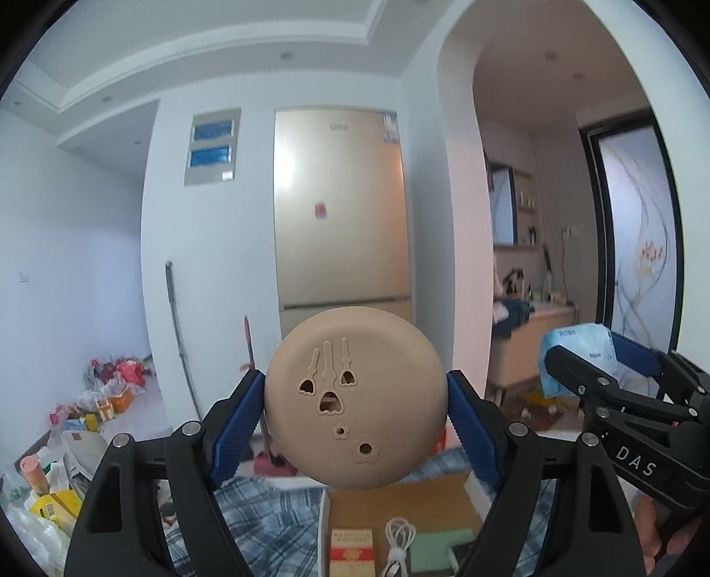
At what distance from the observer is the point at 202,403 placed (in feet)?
4.802

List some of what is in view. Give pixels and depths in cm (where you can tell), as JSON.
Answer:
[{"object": "red-and-gold carton", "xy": [353, 551]}, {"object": "pack", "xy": [589, 342]}, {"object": "round beige disc", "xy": [355, 395], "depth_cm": 9.9}]

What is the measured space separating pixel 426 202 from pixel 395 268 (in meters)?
0.588

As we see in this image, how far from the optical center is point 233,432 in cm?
7.4

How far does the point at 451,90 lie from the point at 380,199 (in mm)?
854

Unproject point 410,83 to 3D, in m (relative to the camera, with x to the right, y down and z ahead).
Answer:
(0.360, -1.402, 1.331)

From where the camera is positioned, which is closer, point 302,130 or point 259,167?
point 302,130

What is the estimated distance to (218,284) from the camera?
141.7cm

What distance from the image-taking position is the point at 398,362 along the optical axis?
103 mm

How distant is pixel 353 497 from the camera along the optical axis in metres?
0.349

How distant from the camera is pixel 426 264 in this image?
4.896 feet

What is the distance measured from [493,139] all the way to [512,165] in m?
0.249

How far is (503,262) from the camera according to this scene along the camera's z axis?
1734mm

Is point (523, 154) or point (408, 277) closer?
point (408, 277)

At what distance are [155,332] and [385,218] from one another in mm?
1493

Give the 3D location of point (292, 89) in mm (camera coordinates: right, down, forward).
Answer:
(-401, -1358, 1345)

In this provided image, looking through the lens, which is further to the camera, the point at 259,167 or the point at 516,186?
the point at 516,186

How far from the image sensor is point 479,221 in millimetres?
1204
